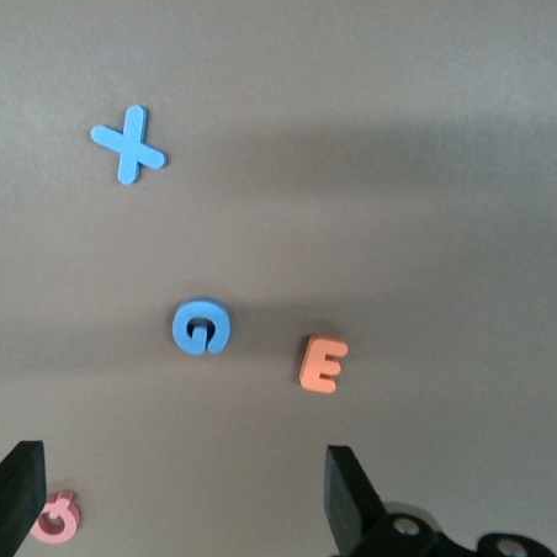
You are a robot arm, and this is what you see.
Operator: How far to the side of the end effector does the blue letter near (202, 328) lie in cm? Count right as positive.
Robot: 0.3
Operator: camera view, up or down, to get the fingers pointed at the blue letter near (202, 328)
Robot: up
Operator: fingertips to the blue letter near (202, 328), forward component along the tool axis only in cm?
Robot: 10.3
